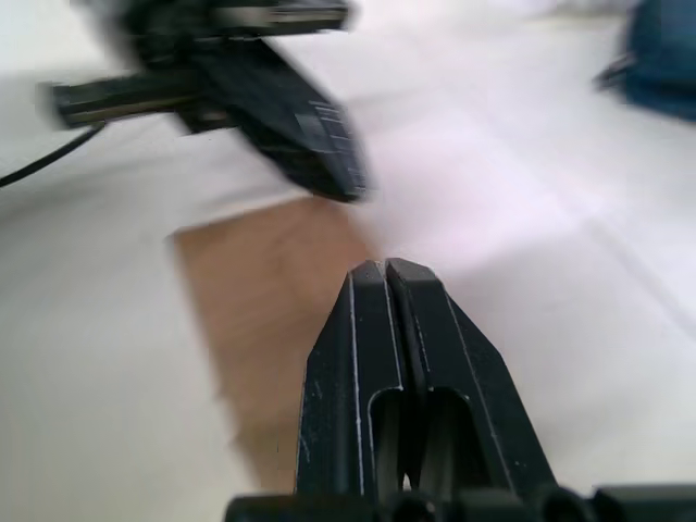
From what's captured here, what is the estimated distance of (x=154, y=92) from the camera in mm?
147

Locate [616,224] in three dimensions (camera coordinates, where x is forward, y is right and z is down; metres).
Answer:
(0.238, 0.148, -0.019)

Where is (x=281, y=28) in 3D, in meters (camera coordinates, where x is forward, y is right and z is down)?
(0.154, -0.026, -0.084)

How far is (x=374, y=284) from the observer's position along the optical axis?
0.08 m

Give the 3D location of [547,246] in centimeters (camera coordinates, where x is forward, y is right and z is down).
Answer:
(22.6, 10.4, -0.7)

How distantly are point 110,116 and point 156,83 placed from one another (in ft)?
0.06

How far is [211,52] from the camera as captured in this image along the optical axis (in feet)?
0.47

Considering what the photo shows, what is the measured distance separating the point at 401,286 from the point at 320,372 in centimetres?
2.2

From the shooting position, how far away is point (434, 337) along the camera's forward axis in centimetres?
6.8

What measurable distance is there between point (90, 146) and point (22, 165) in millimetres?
38

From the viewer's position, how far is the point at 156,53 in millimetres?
146

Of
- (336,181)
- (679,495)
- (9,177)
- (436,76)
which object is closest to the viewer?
(679,495)

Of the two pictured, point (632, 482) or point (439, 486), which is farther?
point (632, 482)

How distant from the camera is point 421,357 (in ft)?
0.21

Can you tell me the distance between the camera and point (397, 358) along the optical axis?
2.55 inches

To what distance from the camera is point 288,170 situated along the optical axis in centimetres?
13.9

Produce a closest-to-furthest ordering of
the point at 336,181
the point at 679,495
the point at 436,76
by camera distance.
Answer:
the point at 679,495, the point at 336,181, the point at 436,76

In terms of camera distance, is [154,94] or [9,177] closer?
[154,94]

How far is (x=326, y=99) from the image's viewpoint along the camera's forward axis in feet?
0.47

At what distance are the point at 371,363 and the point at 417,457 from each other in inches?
0.64

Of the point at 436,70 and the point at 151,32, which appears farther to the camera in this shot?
the point at 436,70

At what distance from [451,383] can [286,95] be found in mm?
112

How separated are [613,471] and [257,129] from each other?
175 mm
